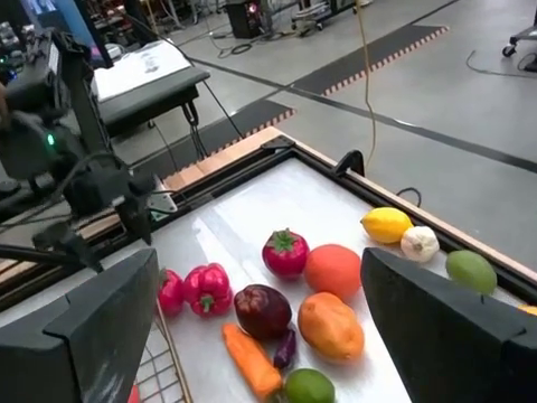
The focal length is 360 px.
**Question:** Would pushing the green fruit @ (308, 385) to the right, as seen from the camera, move it toward the small red pepper @ (206, 284)?
a) yes
b) no
**Answer:** b

**Question:** If a crop box centered on the green fruit @ (308, 385) were slid until it was centered on the small red pepper @ (206, 284), would it slide right or left?
a) right
b) left
**Answer:** b

**Question:** If you crop this photo a little at a time from the bottom edge, which of the small red pepper @ (206, 284) or the carrot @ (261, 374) gets cut off first?
a) the carrot
b) the small red pepper
**Answer:** a

